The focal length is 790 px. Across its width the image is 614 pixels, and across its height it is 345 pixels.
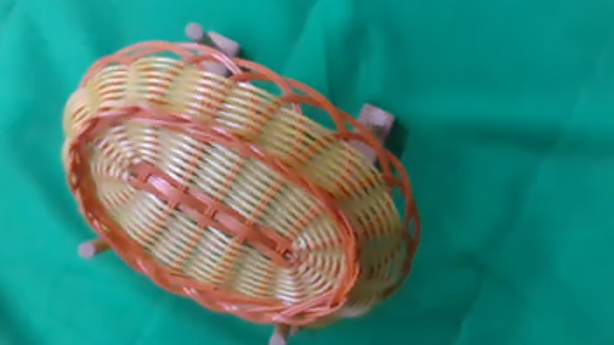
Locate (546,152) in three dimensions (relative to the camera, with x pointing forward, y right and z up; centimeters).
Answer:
(51.7, 15.8, 1.3)

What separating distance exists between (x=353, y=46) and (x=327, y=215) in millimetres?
162

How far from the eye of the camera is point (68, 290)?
1.750 feet

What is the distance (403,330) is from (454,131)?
0.136m

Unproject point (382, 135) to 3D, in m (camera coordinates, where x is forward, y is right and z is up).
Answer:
(0.510, 0.049, 0.024)

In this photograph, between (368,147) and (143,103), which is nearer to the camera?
(143,103)

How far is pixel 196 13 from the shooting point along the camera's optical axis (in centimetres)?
52.7

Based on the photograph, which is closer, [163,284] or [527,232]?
[163,284]

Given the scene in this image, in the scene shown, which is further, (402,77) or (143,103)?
(402,77)

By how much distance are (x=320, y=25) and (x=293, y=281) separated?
0.189m

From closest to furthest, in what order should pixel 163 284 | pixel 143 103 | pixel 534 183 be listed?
pixel 143 103 → pixel 163 284 → pixel 534 183

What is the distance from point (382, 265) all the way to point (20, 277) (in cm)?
26.2

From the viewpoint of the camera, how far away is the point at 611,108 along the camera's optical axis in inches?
20.24

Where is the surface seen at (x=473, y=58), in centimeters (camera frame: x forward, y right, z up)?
(51.9, 11.0, 7.6)

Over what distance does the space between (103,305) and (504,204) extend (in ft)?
0.904

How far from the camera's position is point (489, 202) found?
51.9cm

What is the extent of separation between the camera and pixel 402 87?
1.710 feet

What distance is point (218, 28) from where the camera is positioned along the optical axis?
20.76 inches

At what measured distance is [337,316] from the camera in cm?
42.9

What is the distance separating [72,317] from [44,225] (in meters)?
0.065

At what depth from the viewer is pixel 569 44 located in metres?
0.515

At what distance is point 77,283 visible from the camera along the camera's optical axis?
20.99 inches

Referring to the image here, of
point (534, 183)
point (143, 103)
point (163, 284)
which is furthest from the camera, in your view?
point (534, 183)
